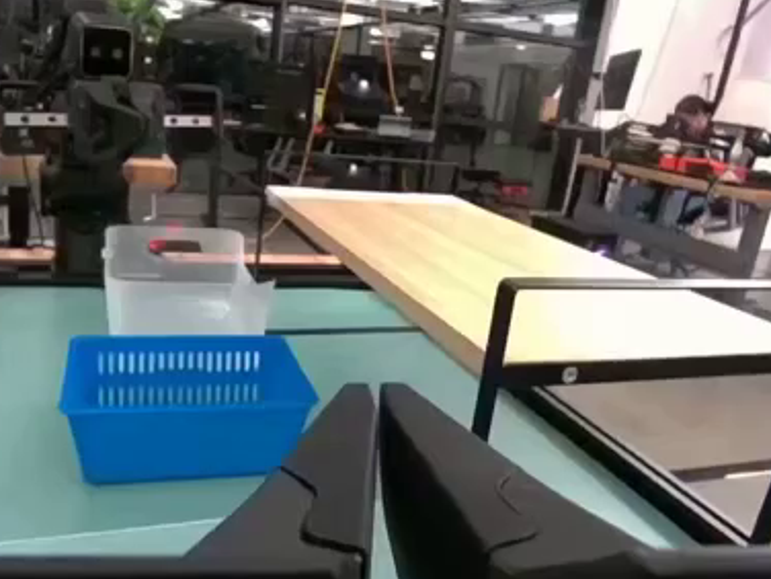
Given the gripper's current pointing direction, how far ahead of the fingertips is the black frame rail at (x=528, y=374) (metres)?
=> 0.142 m.
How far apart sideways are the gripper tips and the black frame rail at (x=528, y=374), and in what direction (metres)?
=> Right by 0.068 m.
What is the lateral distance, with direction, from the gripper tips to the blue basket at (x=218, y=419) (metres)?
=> Left by 0.077 m.
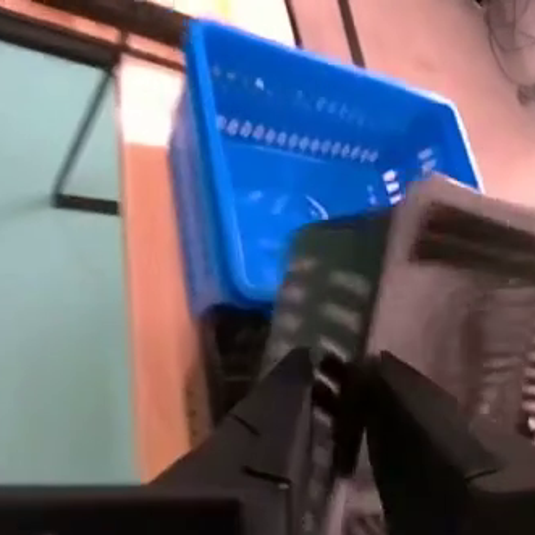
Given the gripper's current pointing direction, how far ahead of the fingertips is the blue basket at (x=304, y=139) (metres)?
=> 0.188 m.
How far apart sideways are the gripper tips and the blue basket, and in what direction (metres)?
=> Left by 0.008 m.
